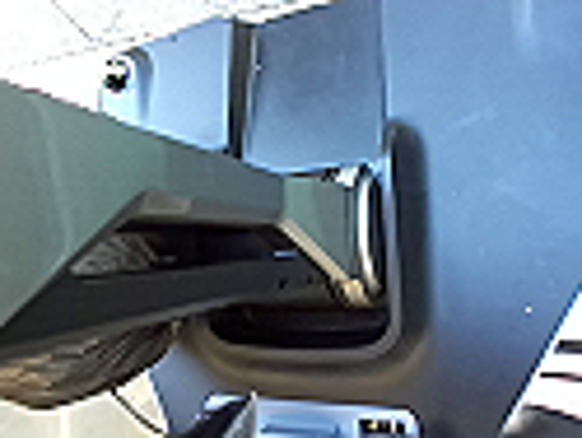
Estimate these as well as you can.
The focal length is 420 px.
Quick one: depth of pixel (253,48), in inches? 21.8
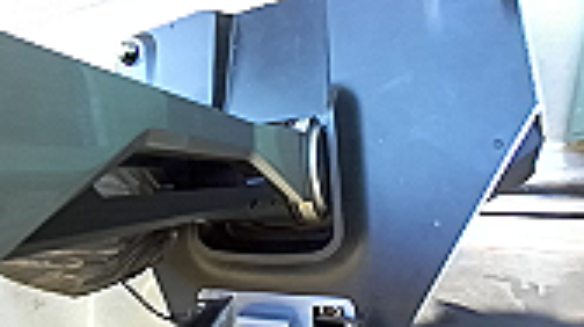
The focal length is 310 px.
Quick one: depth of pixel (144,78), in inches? 21.8
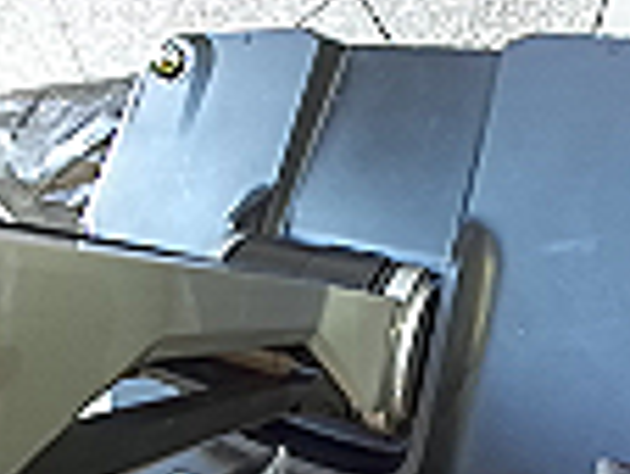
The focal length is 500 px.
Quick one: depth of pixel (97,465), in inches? 6.4
